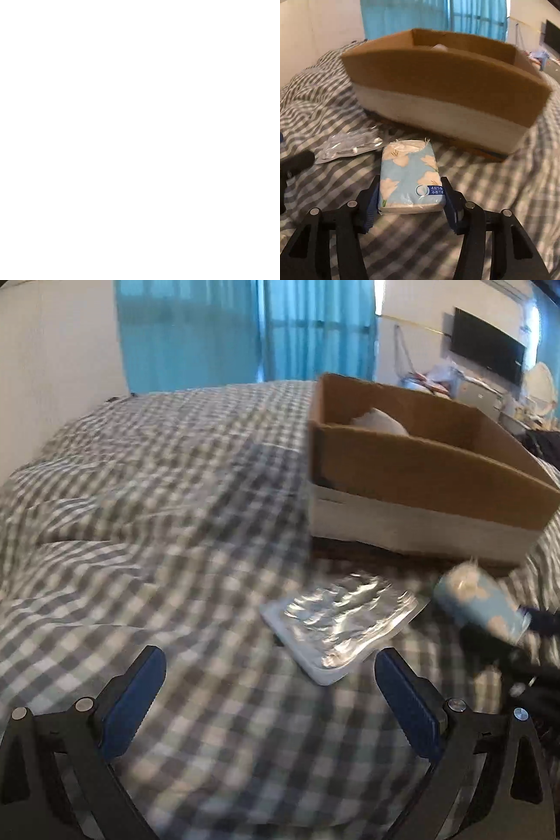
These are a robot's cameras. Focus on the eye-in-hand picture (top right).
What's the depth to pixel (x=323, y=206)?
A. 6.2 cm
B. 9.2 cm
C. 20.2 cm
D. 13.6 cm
B. 9.2 cm
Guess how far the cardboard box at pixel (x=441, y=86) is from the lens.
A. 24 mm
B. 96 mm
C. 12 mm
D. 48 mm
B. 96 mm
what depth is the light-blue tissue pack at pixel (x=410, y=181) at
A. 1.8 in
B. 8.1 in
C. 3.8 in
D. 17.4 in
C. 3.8 in
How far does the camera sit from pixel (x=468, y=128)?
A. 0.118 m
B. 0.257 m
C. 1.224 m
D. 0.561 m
A. 0.118 m
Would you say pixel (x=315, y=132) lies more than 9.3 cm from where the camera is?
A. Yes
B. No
A. Yes
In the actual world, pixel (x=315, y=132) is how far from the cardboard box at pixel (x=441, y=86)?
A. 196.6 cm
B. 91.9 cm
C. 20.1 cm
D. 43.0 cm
C. 20.1 cm
